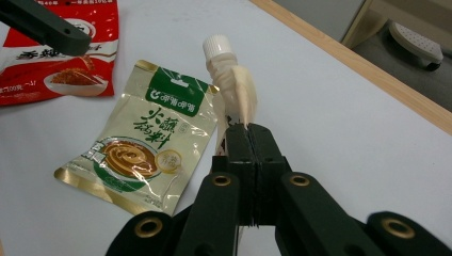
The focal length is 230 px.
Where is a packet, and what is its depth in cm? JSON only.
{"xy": [133, 170], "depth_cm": 22.9}
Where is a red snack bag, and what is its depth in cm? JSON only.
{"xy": [43, 75], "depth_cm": 28.1}
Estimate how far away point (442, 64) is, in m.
1.548
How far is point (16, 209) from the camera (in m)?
0.211
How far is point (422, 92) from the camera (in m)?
1.359
